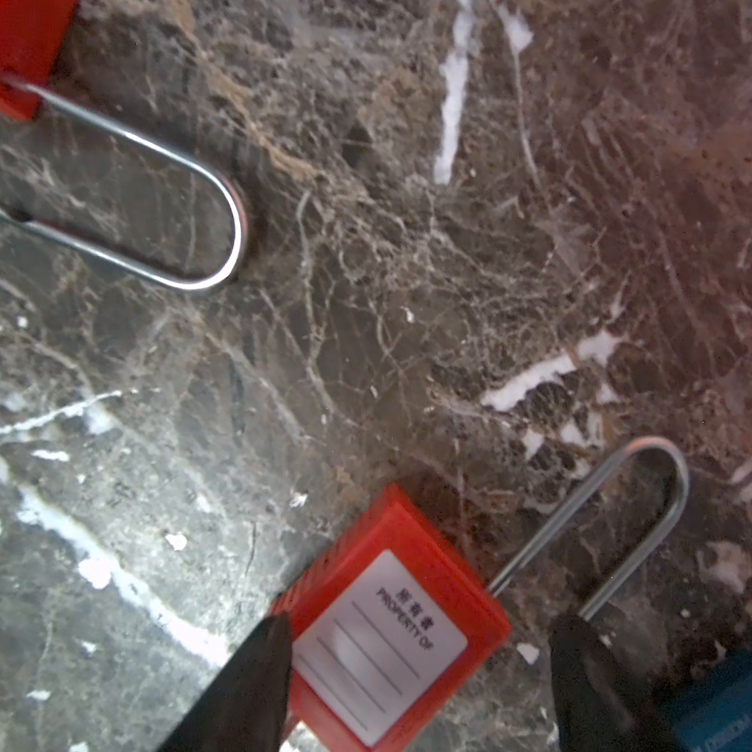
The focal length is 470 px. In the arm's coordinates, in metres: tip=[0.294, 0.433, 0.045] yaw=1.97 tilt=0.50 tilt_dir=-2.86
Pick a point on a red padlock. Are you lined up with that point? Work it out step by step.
Red padlock: at (390, 656)
Going straight down, the gripper lands at: (410, 620)
Offset right in the picture ~ -0.004 m
Offset up in the picture ~ -0.007 m
Picture right, in the arm's axes = (cos(yaw), sin(yaw)) = (cos(1.97), sin(1.97)) = (-0.389, 0.921)
Picture up, in the arm's axes = (-sin(yaw), cos(yaw)) = (-0.921, -0.389)
Move = offset right * picture right + offset up * picture up = -0.004 * (-0.389, 0.921) + (-0.007) * (-0.921, -0.389) = (0.008, -0.001) m
New position = tip + move = (0.294, 0.433) + (0.008, -0.001) = (0.302, 0.432) m
Distance to move = sqrt(0.008**2 + (-0.001)**2) = 0.008 m
Lined up (within 0.02 m)? 0.008 < 0.02, so yes
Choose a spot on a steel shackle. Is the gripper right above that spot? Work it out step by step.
Steel shackle: at (681, 485)
Going straight down, the gripper lands at: (410, 620)
Offset right in the picture ~ 0.074 m
Offset up in the picture ~ 0.022 m
Picture right, in the arm's axes = (cos(yaw), sin(yaw)) = (cos(1.97), sin(1.97)) = (-0.389, 0.921)
Picture up, in the arm's axes = (-sin(yaw), cos(yaw)) = (-0.921, -0.389)
Move = offset right * picture right + offset up * picture up = 0.074 * (-0.389, 0.921) + 0.022 * (-0.921, -0.389) = (-0.049, 0.060) m
New position = tip + move = (0.294, 0.433) + (-0.049, 0.060) = (0.245, 0.493) m
Distance to move = sqrt((-0.049)**2 + 0.060**2) = 0.077 m
Lined up (within 0.02 m)? 0.077 >= 0.02, so no
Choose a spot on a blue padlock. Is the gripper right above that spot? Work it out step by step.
Blue padlock: at (733, 729)
Going straight down, the gripper lands at: (410, 620)
Offset right in the picture ~ 0.080 m
Offset up in the picture ~ -0.032 m
Picture right, in the arm's axes = (cos(yaw), sin(yaw)) = (cos(1.97), sin(1.97)) = (-0.389, 0.921)
Picture up, in the arm's axes = (-sin(yaw), cos(yaw)) = (-0.921, -0.389)
Move = offset right * picture right + offset up * picture up = 0.080 * (-0.389, 0.921) + (-0.032) * (-0.921, -0.389) = (-0.002, 0.086) m
New position = tip + move = (0.294, 0.433) + (-0.002, 0.086) = (0.292, 0.519) m
Distance to move = sqrt((-0.002)**2 + 0.086**2) = 0.086 m
Lined up (within 0.02 m)? 0.086 >= 0.02, so no
